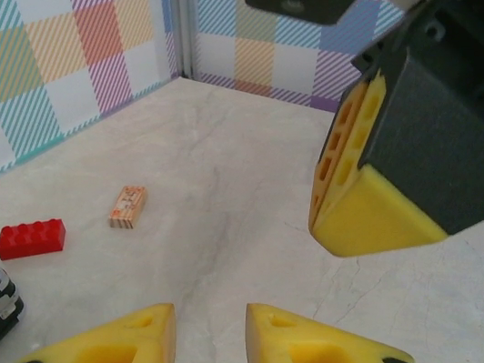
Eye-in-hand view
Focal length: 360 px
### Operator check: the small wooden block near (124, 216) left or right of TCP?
left

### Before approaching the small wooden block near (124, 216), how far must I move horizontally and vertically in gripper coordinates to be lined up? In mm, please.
93 left, 132 down

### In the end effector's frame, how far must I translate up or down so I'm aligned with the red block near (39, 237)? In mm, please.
138 down

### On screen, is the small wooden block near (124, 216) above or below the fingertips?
above

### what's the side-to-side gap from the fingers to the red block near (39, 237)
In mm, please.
176 left

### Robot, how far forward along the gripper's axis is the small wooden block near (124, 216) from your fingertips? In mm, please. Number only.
279

